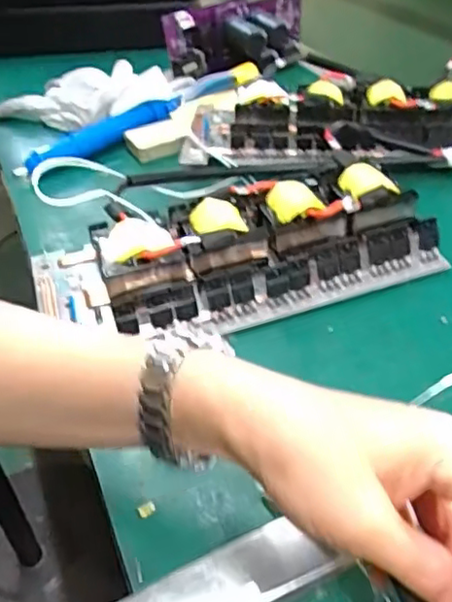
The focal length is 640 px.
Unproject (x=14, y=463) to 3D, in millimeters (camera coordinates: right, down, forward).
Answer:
(-407, 312, 1266)

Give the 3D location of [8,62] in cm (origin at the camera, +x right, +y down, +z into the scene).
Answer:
(-32.8, -36.0, 94.8)

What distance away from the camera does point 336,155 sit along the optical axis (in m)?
0.501

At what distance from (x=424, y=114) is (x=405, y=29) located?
36.92 inches

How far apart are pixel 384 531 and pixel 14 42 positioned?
3.015 ft

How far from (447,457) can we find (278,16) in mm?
746

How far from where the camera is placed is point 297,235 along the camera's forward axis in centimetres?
46.7

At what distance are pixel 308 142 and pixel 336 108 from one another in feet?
0.150

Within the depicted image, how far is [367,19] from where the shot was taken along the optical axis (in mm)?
1397

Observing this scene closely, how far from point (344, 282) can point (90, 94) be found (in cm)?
39.7

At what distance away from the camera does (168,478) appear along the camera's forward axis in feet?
1.159

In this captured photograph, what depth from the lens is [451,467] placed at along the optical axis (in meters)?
0.240

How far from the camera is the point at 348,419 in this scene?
0.252 meters

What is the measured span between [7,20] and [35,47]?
0.062 metres

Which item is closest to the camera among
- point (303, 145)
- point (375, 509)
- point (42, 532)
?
point (375, 509)

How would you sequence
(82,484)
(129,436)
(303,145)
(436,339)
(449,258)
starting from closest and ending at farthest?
(129,436) → (436,339) → (449,258) → (303,145) → (82,484)

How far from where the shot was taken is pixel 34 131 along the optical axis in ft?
2.386

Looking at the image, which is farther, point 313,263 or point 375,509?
point 313,263

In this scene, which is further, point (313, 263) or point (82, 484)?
point (82, 484)

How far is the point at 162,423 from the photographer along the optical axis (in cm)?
27.3

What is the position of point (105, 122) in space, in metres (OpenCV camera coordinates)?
(-0.124, -0.184, 0.650)

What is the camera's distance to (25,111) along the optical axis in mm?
734

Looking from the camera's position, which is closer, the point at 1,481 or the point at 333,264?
the point at 333,264
